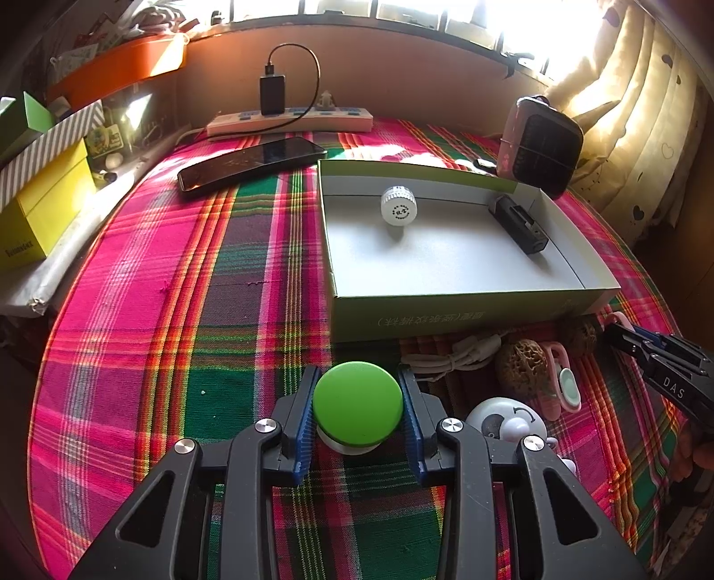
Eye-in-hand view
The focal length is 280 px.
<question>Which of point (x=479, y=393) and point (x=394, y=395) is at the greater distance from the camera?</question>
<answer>point (x=479, y=393)</answer>
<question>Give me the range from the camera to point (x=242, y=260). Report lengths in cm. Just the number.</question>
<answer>17</answer>
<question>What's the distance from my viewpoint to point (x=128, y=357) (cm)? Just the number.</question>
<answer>12</answer>
